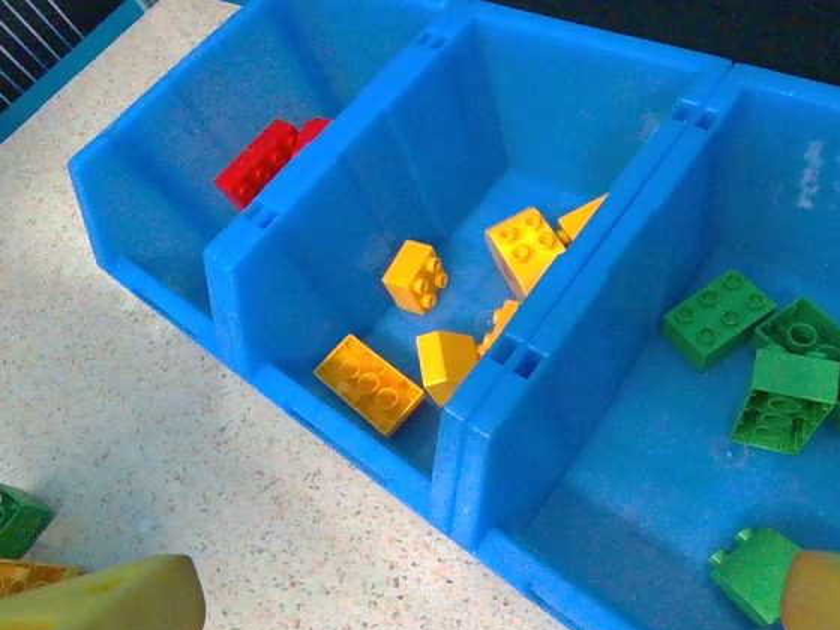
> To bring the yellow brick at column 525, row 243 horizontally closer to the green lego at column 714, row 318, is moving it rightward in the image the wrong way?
no
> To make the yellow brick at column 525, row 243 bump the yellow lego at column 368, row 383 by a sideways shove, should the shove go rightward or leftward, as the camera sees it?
leftward
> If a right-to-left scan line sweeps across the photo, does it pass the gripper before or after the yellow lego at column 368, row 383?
before
